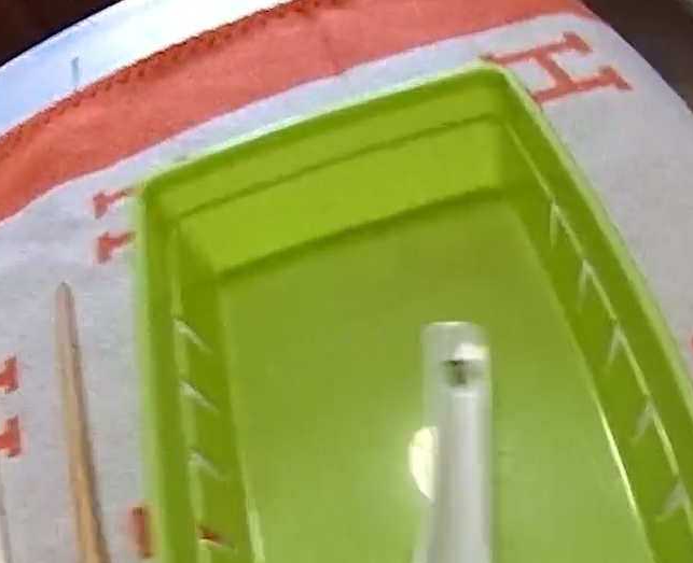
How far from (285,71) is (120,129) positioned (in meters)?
0.082

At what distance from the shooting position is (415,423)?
0.582 feet

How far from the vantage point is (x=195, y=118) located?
11.24 inches

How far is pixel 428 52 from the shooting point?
0.898 ft

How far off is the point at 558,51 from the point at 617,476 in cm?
18.1

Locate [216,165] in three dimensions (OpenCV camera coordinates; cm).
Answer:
(-3.8, -3.6, 19.5)

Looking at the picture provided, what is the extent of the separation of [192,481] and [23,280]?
156 mm

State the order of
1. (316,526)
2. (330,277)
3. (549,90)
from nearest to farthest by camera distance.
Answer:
1. (316,526)
2. (330,277)
3. (549,90)

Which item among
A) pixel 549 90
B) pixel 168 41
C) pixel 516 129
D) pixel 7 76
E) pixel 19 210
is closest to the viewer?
pixel 516 129

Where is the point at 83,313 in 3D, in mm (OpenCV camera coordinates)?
(-98, 9, 235)

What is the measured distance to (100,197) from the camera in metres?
0.272

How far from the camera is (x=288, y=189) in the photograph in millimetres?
205

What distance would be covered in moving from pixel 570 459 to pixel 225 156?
129 millimetres

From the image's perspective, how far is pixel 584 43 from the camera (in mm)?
258

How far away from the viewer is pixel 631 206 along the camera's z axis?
0.205m

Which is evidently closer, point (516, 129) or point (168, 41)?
point (516, 129)

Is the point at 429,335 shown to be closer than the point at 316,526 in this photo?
No

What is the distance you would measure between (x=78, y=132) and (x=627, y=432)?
0.919 feet

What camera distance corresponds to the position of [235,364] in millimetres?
201

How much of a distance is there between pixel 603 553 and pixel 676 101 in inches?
7.22

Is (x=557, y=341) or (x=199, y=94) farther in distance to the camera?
(x=199, y=94)

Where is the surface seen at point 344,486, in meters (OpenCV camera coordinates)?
(0.000, 0.055, 0.171)

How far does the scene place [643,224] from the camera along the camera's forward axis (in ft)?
0.657
